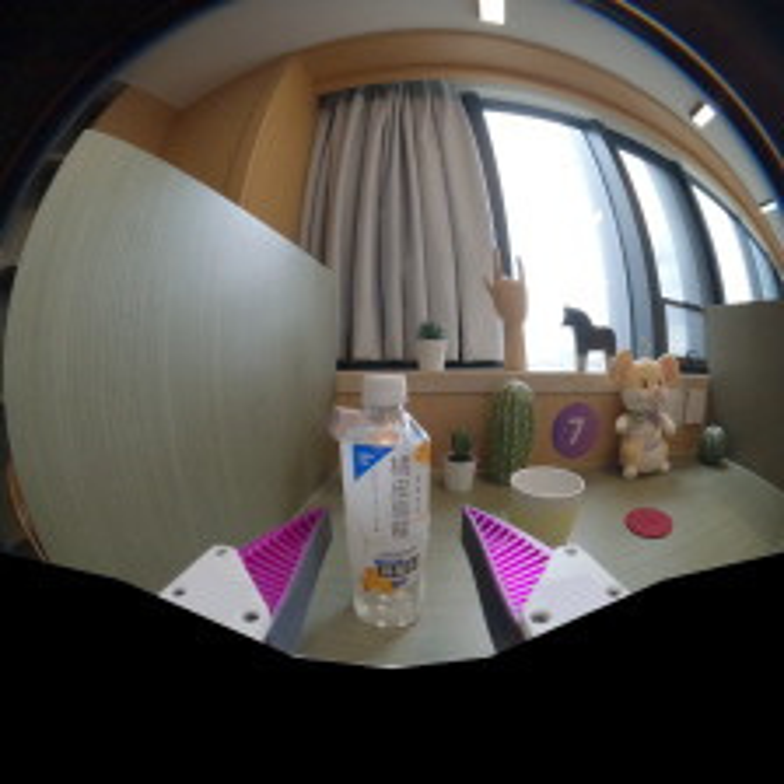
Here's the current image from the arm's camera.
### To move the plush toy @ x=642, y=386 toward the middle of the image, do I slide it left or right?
Left.

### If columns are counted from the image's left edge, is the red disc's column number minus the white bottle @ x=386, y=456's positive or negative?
Positive.

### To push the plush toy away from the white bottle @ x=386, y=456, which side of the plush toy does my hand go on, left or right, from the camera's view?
Left.

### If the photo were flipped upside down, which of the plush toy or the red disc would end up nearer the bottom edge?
The plush toy.

